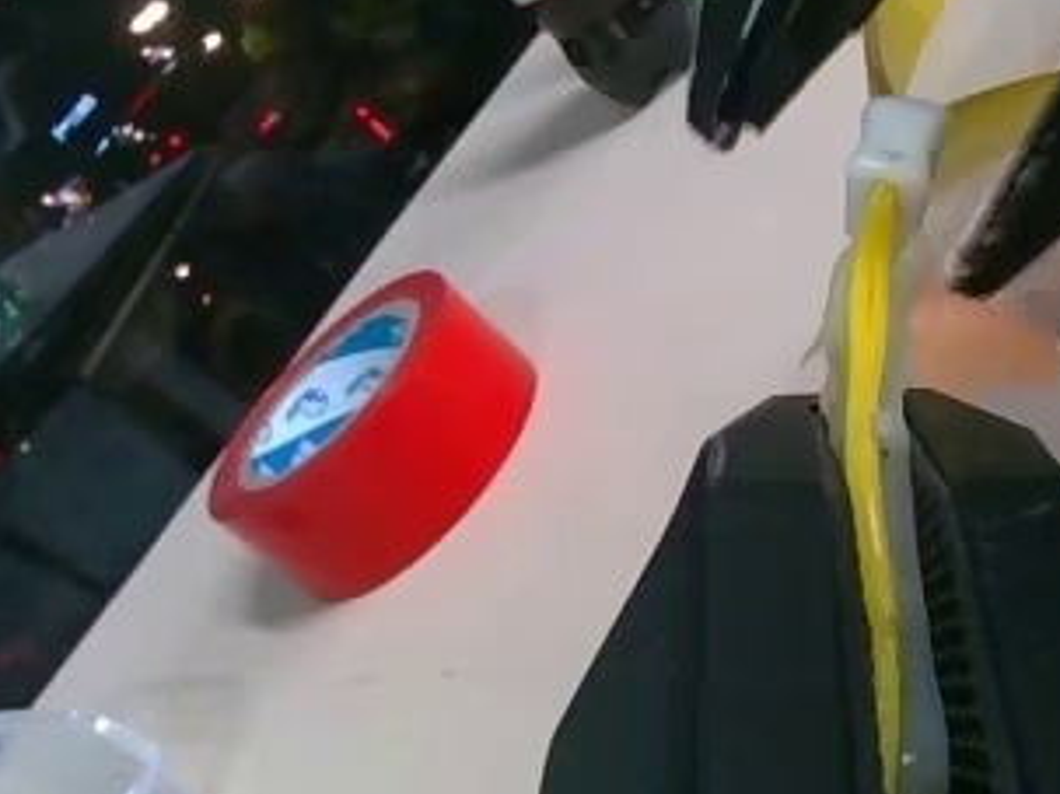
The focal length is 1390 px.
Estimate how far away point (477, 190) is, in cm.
64.5
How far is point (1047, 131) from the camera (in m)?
0.12
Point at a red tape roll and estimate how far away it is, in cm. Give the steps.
Pixel: (390, 424)
Endpoints: (276, 557), (481, 318)
Apparent size = sqrt((481 - 276)^2 + (557 - 318)^2) = 315 px
True size: about 9.7 cm
Depth = focal length * true size / apparent size = 1390 * 9.7 / 315 = 42.8 cm
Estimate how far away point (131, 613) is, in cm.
55.3
